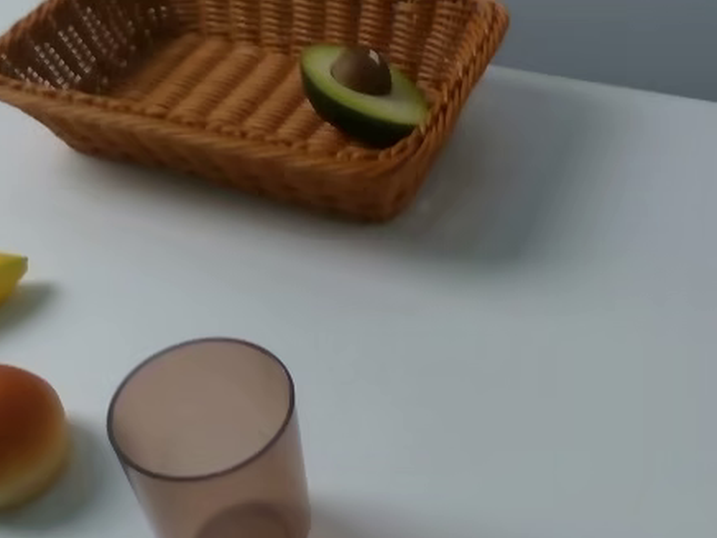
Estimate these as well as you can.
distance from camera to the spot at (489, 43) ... 0.59 meters
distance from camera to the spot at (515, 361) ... 0.50 meters
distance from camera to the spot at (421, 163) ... 0.55 meters
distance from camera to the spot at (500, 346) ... 0.51 meters
